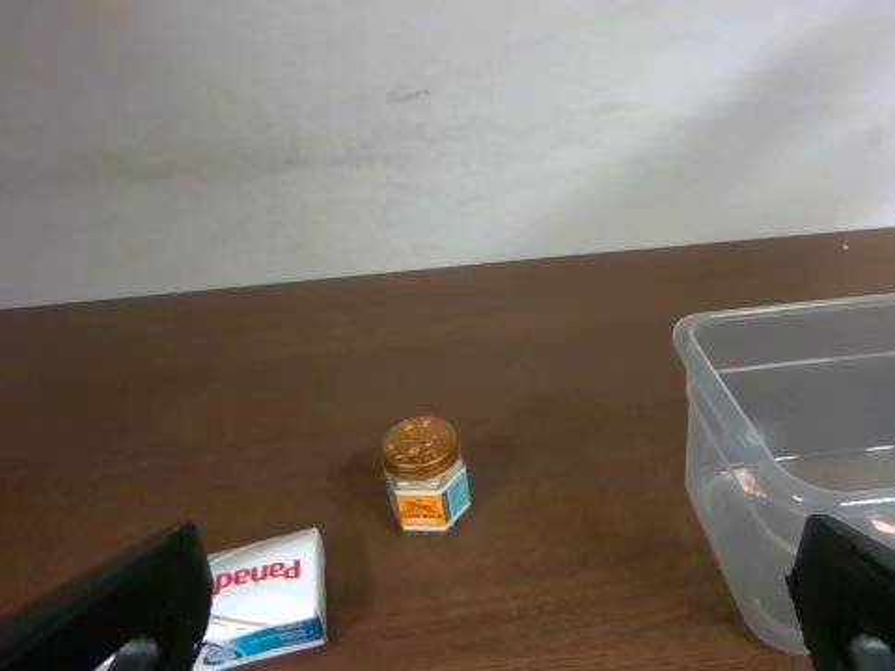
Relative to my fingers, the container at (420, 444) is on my left.
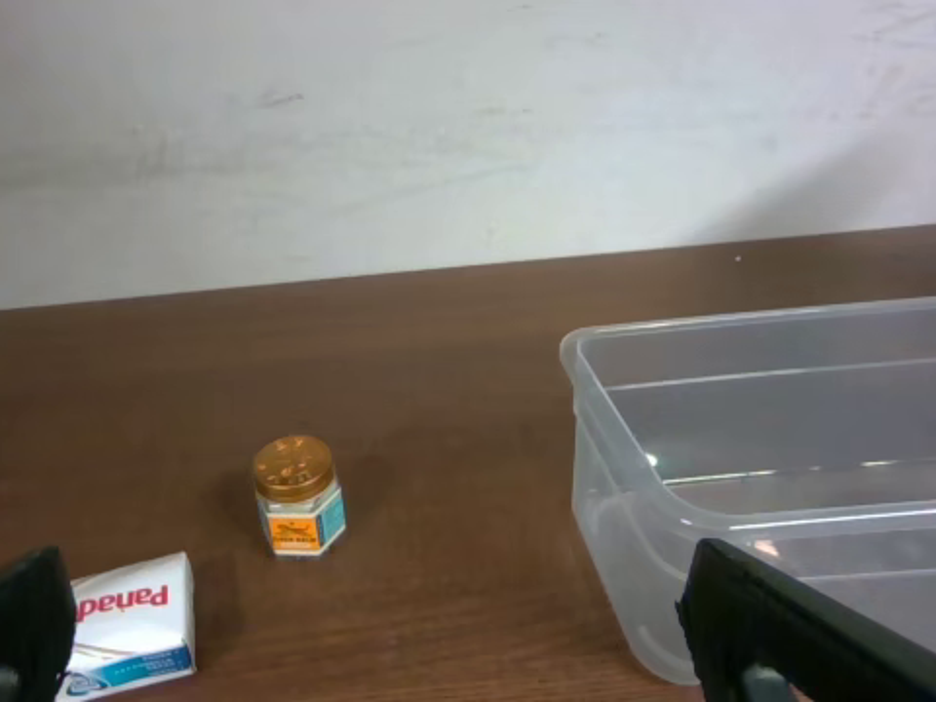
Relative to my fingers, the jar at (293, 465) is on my left.
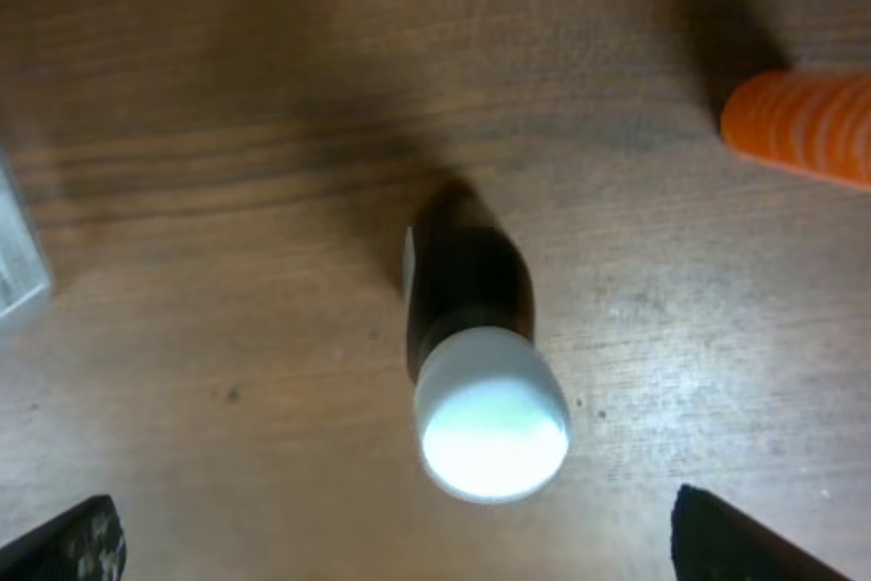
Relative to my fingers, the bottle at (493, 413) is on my right.
